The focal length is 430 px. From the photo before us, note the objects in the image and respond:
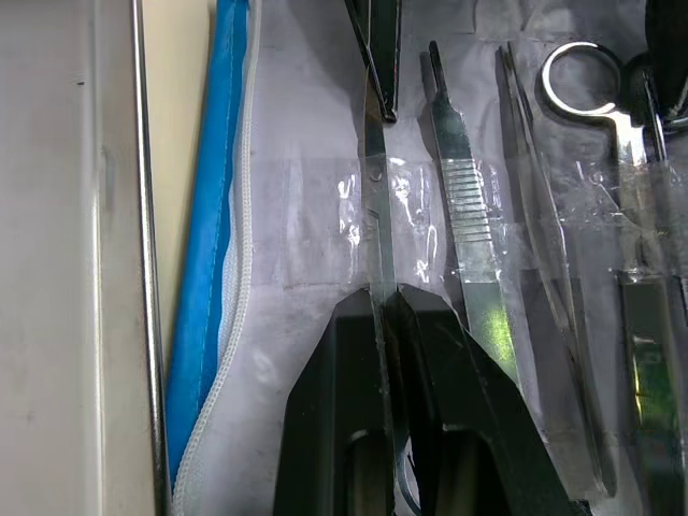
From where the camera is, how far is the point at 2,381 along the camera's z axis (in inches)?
4.41

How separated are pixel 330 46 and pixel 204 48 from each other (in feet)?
0.13

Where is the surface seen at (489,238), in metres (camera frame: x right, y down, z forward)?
(0.036, -0.005, 0.105)

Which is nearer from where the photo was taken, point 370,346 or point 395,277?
point 370,346

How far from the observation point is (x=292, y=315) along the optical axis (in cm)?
10.0

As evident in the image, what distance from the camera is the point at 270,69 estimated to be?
122mm

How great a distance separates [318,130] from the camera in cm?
11.6

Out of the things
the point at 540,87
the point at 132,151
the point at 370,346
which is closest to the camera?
the point at 370,346

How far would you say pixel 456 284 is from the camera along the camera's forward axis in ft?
0.33

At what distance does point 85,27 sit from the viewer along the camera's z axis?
0.14m

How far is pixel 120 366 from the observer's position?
0.259ft

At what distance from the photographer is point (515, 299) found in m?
0.10

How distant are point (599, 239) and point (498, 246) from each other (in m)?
0.03

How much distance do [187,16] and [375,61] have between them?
0.07 m

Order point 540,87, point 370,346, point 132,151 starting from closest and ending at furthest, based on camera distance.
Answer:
point 370,346, point 132,151, point 540,87

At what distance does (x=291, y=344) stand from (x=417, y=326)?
3.4 cm

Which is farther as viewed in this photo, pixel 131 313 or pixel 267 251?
pixel 267 251

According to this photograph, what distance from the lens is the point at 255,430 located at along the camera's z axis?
0.297ft

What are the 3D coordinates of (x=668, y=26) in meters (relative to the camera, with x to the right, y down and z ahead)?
(0.082, -0.059, 0.106)

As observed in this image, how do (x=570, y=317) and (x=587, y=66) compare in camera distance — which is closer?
(x=570, y=317)

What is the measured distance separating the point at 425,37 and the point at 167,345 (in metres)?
0.11

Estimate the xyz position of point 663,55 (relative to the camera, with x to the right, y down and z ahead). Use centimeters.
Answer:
(8.2, -5.2, 10.7)
